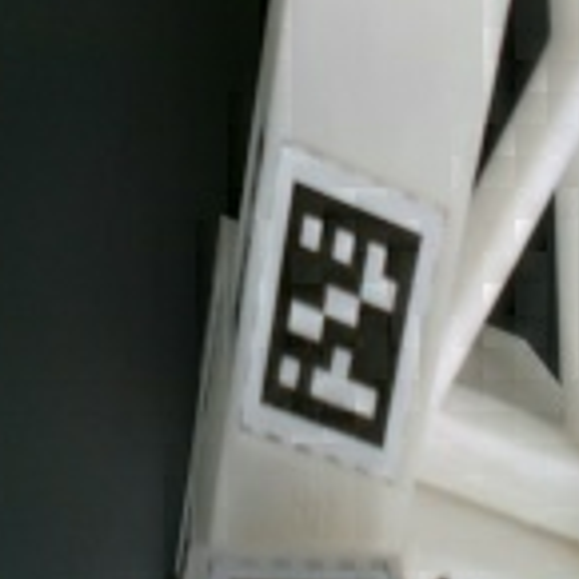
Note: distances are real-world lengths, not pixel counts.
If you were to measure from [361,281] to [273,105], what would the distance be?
0.77 inches

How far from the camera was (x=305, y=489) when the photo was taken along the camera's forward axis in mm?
97

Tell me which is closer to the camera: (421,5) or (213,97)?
(421,5)

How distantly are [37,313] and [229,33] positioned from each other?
7.5 cm

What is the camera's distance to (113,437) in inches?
7.84

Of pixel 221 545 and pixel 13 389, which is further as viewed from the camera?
pixel 13 389

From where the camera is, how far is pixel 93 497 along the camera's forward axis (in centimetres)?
20.1

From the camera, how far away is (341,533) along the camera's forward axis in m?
0.099

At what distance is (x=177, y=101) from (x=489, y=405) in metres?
0.108

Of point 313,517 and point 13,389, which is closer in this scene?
point 313,517

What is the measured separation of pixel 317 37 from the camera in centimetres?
8.7

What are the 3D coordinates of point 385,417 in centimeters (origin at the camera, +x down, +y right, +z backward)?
(1.1, 1.5, -9.7)

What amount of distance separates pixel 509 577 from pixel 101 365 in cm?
13.1

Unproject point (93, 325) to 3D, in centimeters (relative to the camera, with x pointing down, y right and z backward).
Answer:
(0.6, -6.0, -19.2)

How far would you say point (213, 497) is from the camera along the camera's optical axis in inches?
3.73

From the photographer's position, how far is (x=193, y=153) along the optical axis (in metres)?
0.188

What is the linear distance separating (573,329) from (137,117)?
0.122m

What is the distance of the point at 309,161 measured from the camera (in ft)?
0.294

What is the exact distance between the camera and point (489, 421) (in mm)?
110

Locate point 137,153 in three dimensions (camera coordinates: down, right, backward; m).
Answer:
(-0.023, -0.045, -0.186)

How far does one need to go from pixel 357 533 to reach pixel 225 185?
0.340ft
